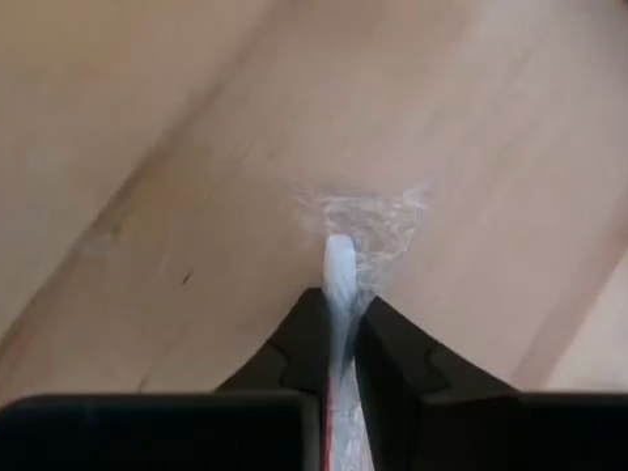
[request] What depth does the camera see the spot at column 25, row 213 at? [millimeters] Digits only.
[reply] 85
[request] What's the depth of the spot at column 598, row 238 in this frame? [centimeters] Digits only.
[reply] 13.6
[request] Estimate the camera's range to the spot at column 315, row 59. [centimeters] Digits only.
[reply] 10.1
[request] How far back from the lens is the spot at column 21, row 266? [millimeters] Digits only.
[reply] 85
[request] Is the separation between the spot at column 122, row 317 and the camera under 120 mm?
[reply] Yes.
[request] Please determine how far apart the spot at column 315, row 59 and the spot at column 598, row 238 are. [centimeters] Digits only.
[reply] 10.5
